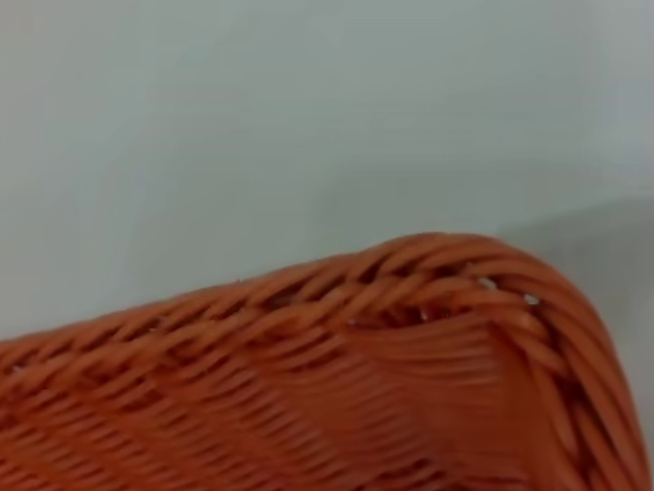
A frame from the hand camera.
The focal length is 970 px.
For this image, determine the depth of pixel (227, 268). (in centimeters) Format: JSON
=> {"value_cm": 37.0}
Pixel (488, 200) or pixel (221, 243), farther from camera? Format: JSON
=> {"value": "pixel (221, 243)"}
Depth reading at pixel (211, 269) (centimeters)? Format: JSON
=> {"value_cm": 37.3}
Tell me the distance from the camera to pixel (484, 222). (in centimeters) Format: JSON
=> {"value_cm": 31.7}
So how far away from us is pixel (453, 464) in this picture (centimeters)? Format: JSON
=> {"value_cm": 26.5}
How far is pixel (258, 253) from where the picture was taken (centimeters)? Format: JSON
=> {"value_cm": 36.3}
Kindly provide the distance between pixel (221, 243) and pixel (211, 269). (in centimeters) Format: JSON
=> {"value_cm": 1.1}
